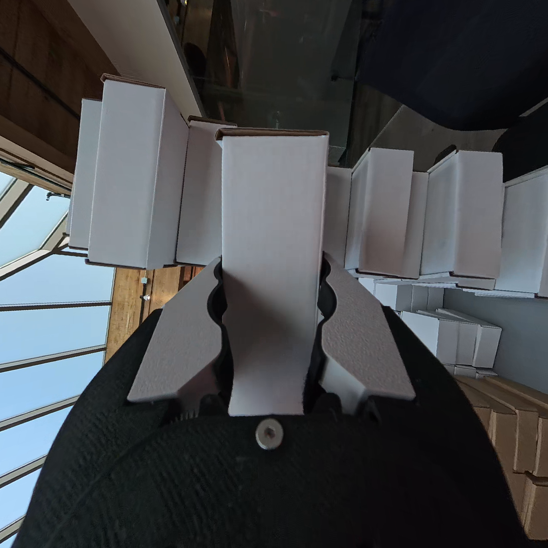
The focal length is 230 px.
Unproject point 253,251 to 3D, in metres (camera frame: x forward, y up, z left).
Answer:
(0.113, 0.011, 0.010)

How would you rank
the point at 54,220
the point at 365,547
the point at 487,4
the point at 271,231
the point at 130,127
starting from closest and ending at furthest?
the point at 365,547 < the point at 271,231 < the point at 130,127 < the point at 487,4 < the point at 54,220

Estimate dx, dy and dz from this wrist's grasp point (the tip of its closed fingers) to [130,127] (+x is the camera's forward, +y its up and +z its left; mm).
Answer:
(39, 109, 118)

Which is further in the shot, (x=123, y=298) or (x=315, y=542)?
(x=123, y=298)

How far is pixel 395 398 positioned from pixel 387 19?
957 millimetres

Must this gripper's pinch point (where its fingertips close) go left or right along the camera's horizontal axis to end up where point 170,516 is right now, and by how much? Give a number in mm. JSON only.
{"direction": "left", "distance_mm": 16}

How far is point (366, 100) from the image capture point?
12.454 feet

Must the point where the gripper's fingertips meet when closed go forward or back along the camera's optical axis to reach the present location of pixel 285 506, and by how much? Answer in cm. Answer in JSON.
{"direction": "back", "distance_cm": 11.2}

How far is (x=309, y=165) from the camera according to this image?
4.11 inches

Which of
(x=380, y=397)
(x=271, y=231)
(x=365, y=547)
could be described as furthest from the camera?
(x=271, y=231)

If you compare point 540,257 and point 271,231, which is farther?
point 540,257

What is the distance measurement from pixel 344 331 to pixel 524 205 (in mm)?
387

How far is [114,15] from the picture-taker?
75.90 inches

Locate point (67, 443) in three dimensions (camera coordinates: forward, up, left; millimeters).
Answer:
(52, -38, 47)

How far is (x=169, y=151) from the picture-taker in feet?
0.699

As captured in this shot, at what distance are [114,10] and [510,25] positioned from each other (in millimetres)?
2802

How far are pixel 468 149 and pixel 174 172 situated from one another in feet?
7.162

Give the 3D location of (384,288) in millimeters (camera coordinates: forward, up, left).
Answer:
(831, -52, -400)

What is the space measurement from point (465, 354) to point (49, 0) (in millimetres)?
3525

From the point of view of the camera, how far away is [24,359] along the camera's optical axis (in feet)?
11.188

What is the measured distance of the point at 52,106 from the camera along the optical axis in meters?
2.127

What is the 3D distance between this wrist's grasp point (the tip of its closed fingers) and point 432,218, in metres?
0.275

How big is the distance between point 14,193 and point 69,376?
3035 millimetres

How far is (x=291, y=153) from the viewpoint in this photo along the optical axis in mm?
103

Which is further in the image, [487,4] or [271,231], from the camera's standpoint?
[487,4]

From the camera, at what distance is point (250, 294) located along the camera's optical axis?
119 millimetres

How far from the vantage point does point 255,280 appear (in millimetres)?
117
